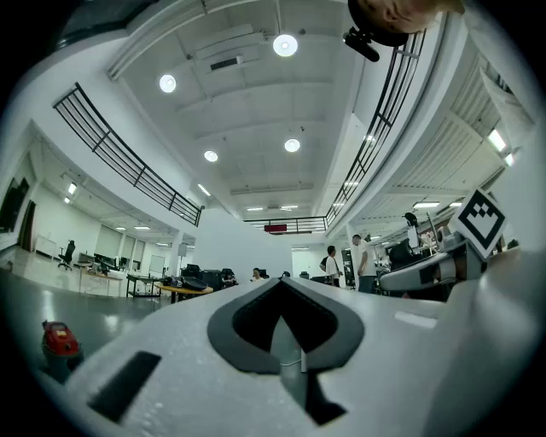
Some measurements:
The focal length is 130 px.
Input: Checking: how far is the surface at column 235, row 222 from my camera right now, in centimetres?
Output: about 491.7 cm
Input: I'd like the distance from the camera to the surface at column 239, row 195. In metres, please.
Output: about 8.463 m
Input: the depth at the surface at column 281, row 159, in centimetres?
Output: about 583.4 cm
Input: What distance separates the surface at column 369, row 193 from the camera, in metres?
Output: about 2.331 m
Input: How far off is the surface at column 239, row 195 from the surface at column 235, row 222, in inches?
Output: about 157.5 in
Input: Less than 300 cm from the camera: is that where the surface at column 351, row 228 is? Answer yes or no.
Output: no
